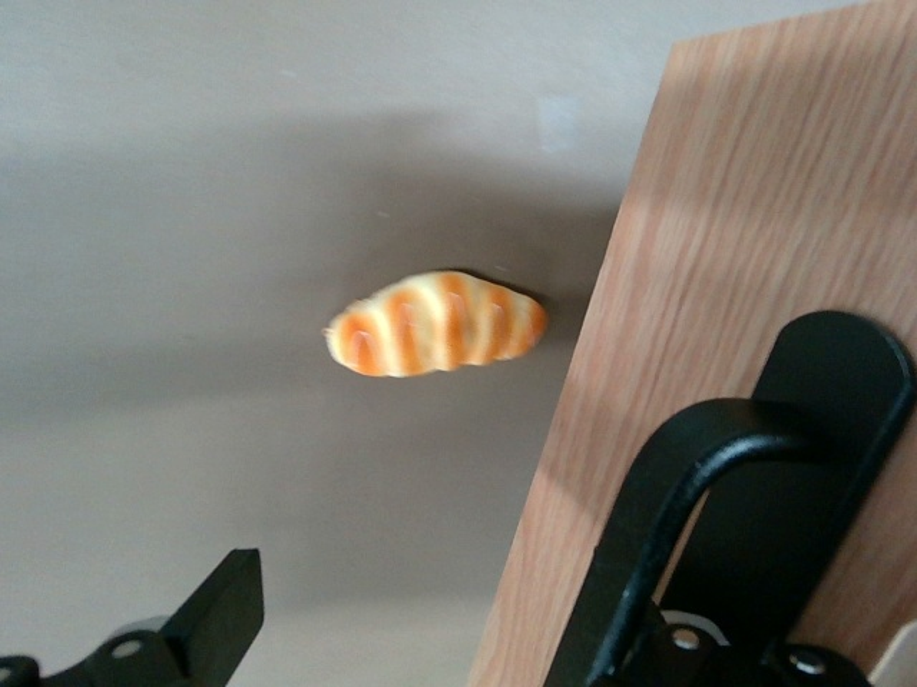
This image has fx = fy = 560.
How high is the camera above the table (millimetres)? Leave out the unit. 337
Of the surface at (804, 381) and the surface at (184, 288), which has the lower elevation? surface at (184, 288)
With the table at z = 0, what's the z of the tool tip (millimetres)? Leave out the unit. 206
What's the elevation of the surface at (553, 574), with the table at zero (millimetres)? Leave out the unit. 206
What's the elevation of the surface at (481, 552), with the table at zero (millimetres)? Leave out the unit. 0
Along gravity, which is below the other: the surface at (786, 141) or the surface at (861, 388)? surface at (786, 141)
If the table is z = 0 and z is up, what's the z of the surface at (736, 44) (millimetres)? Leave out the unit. 200
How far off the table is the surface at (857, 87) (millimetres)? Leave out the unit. 237
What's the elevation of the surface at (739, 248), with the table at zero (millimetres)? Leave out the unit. 226
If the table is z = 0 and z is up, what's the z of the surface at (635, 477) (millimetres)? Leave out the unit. 254
